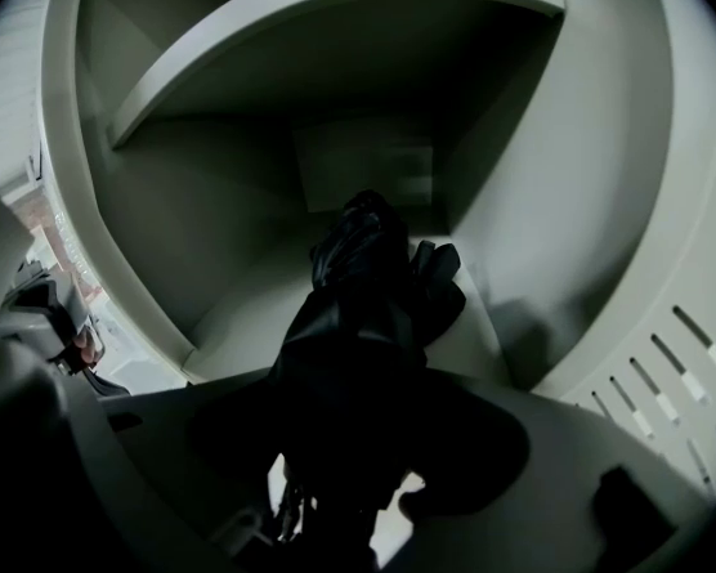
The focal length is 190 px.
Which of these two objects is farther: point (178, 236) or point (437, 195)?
point (437, 195)

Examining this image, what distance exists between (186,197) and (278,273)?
5.47 inches

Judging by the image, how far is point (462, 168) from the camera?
187 mm

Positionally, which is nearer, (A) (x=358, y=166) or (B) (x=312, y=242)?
(B) (x=312, y=242)

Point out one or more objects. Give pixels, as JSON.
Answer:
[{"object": "umbrella", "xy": [361, 285]}]

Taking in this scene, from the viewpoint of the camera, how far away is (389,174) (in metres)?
0.369

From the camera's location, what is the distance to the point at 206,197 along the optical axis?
17.2cm

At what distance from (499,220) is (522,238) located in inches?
1.35

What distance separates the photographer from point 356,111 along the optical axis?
29.7 centimetres

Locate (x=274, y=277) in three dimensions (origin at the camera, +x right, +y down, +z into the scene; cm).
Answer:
(-10.5, -1.1, 23.3)

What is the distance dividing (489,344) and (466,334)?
19mm

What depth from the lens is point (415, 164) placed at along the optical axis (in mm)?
346

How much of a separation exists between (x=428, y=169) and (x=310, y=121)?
0.265 meters

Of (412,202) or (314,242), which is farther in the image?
(412,202)

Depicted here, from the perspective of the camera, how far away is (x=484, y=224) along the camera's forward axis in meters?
0.153

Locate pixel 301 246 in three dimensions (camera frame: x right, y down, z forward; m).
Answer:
(-0.089, -0.063, 0.297)

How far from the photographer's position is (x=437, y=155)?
0.297 metres

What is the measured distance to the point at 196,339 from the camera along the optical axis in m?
0.158
